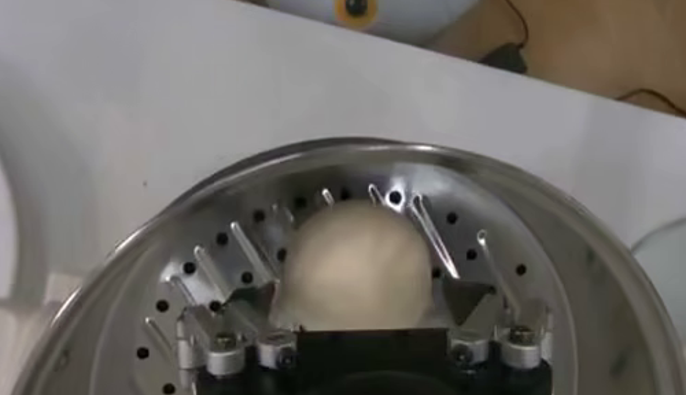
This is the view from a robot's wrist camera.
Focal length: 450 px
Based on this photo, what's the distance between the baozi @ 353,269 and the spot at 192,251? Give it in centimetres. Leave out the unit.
8.5

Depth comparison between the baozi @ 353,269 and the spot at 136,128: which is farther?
spot at 136,128

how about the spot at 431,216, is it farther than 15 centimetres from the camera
yes

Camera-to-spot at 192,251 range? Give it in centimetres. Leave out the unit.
23.8

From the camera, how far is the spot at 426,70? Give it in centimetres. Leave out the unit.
39.1

